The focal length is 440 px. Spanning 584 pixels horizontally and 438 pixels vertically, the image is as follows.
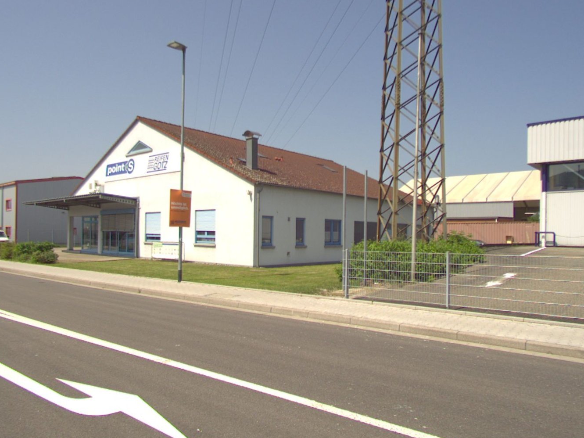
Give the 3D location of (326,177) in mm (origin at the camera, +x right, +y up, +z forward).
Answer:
(2402, 2867, 31291)

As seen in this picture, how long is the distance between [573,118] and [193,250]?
2075cm

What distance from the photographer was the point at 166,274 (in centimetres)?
1655

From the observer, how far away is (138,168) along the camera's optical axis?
2733 centimetres

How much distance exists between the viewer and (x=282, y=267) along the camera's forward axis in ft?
72.4

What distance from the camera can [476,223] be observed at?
41.4 meters

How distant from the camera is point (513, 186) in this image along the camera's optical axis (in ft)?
188

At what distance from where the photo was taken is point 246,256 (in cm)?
2084

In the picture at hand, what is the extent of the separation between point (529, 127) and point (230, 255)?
1742 cm

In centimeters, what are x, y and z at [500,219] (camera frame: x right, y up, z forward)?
(2313, -5, 4937)

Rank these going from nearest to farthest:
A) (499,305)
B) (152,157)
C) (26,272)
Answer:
(499,305), (26,272), (152,157)

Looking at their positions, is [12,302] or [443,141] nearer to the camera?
[12,302]

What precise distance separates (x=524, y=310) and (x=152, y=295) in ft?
30.2

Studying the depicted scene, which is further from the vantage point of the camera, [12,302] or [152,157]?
[152,157]

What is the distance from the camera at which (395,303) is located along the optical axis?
391 inches

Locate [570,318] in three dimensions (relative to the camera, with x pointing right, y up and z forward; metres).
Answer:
(5.03, -1.75, 8.05)

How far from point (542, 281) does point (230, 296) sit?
8912mm

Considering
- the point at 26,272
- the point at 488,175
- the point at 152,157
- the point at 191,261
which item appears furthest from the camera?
the point at 488,175

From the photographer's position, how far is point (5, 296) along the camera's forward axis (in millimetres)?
11420

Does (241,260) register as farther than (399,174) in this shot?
Yes

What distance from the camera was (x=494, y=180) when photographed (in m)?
62.1

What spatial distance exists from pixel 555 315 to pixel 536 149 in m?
18.2

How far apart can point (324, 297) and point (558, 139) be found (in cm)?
1910
